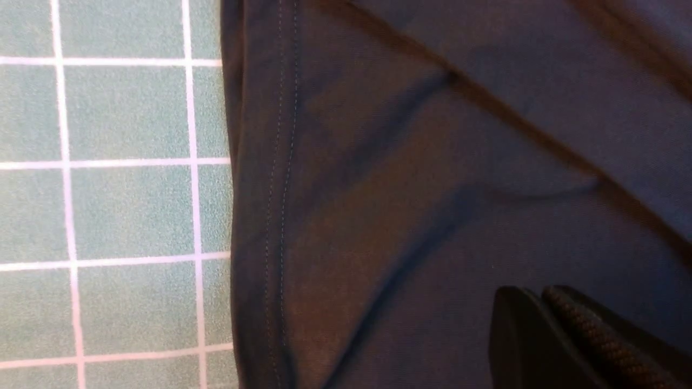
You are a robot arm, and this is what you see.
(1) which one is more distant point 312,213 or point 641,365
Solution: point 312,213
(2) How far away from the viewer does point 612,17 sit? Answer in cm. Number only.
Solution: 21.7
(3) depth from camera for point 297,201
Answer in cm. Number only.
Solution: 20.8
